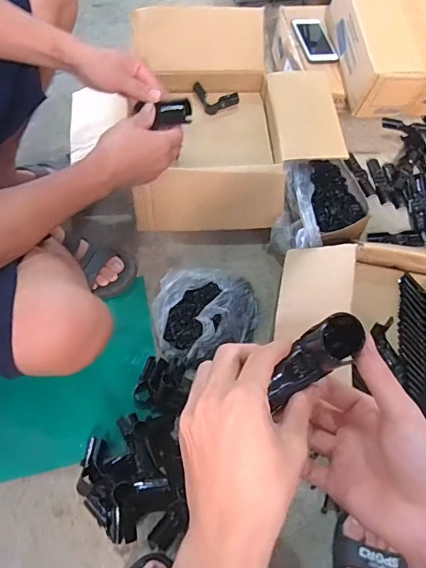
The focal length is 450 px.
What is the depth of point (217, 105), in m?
1.02
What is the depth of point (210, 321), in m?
0.79
